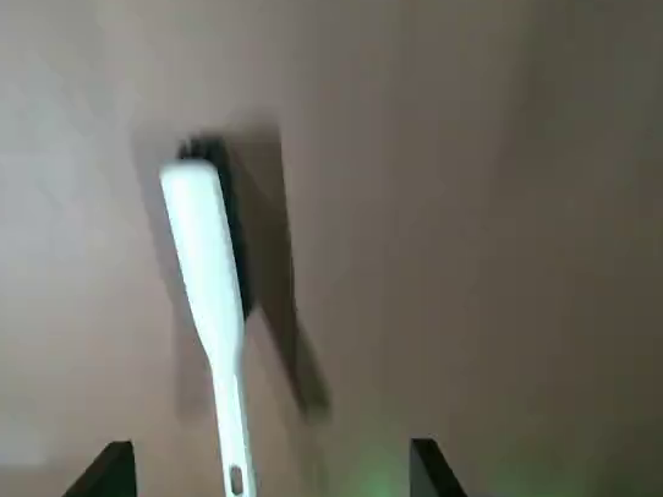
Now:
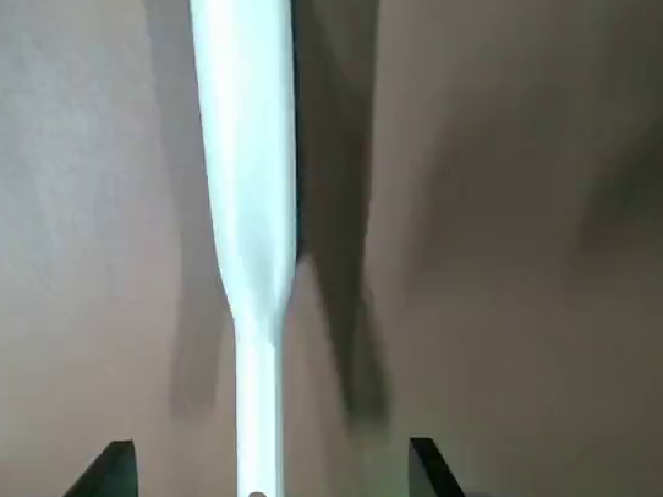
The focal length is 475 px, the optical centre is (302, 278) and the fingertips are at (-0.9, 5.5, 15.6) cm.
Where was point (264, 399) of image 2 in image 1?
[232, 409]
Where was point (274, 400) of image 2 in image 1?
[239, 409]
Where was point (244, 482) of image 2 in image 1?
[226, 460]
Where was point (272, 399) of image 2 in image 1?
[237, 409]
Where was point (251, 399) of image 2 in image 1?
[223, 410]
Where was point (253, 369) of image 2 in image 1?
[223, 391]
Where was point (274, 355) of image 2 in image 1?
[237, 382]
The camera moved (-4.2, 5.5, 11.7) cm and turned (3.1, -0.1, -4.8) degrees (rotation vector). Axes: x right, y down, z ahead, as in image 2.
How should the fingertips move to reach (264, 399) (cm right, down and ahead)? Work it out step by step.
Match in image 1: (232, 409)
Lens distortion: small
Without the rotation = (232, 409) rotated by (-3.1, 0.1, 4.8) degrees = (220, 431)
Parallax in x = 220 − 264 = -44 px
Pixels from centre = 220 − 302 = -82 px
Depth = (focal length × move right − pixels from centre × move ahead) / parallax = (475 × (-4.2) − (-82) × 11.7) / (-44) = (-1995 − (-959.4)) / (-44) = -1035.6 / (-44) = 23.5 cm
Right of the camera = (x − centre x) × depth / focal length = (264 − 302) × 23.5 / 475 = -1.9 cm
Down from the camera = (y − centre y) × depth / focal length = (399 − 278) × 23.5 / 475 = 6.0 cm
From the fingertips = (right, down, depth) − fingertips = (-1.9, 6.0, 23.5) − (-0.9, 5.5, 15.6) = (-1.0, 0.5, 7.9) cm
Between the fingers? no
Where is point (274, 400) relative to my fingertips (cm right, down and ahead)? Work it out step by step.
Match in image 1: (239, 409)
Lens distortion: small
Without the rotation = (239, 409) rotated by (-3.1, 0.1, 4.8) degrees = (227, 431)
Parallax in x = 227 − 274 = -47 px
Pixels from centre = 227 − 302 = -75 px
Depth = (focal length × move right − pixels from centre × move ahead) / parallax = (475 × (-4.2) − (-75) × 11.7) / (-47) = (-1995 − (-877.5)) / (-47) = -1117.5 / (-47) = 23.8 cm
Right of the camera = (x − centre x) × depth / focal length = (274 − 302) × 23.8 / 475 = -1.4 cm
Down from the camera = (y − centre y) × depth / focal length = (400 − 278) × 23.8 / 475 = 6.1 cm
From the fingertips = (right, down, depth) − fingertips = (-1.4, 6.1, 23.8) − (-0.9, 5.5, 15.6) = (-0.5, 0.6, 8.2) cm
Between the fingers? no
